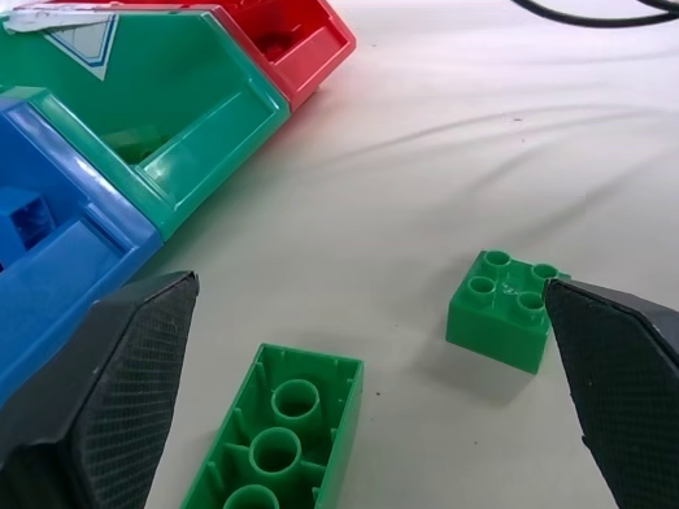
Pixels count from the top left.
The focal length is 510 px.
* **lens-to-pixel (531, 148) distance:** 11.1 inches
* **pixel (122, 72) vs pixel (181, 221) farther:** Pixel (122, 72)
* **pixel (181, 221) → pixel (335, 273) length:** 2.6 inches
